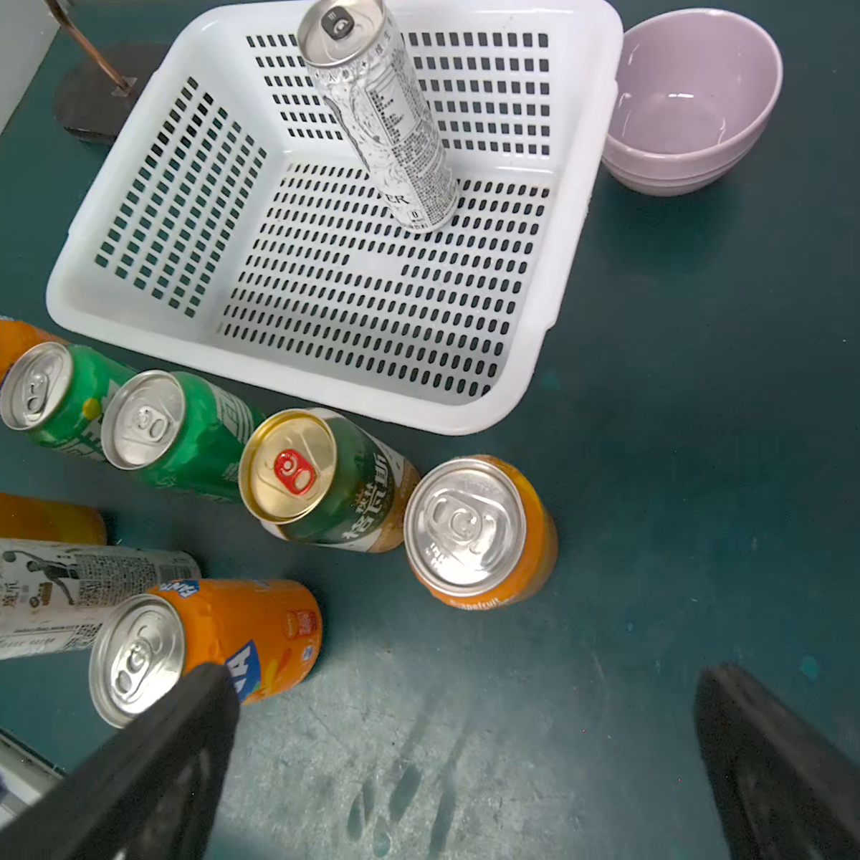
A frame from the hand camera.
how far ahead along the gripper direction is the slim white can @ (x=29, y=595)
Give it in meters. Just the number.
0.120
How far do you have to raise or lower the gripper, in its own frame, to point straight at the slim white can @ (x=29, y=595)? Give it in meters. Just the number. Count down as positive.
0.098
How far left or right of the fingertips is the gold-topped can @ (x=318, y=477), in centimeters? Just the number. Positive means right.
-6.8
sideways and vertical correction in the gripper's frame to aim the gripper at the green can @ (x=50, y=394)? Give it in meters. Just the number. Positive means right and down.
[-0.252, 0.031]
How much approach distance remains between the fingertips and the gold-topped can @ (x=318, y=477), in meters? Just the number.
0.136
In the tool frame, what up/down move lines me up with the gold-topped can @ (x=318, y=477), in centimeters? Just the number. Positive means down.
4.1
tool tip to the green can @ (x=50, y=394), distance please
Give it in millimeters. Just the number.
328
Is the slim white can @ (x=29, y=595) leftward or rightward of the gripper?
left
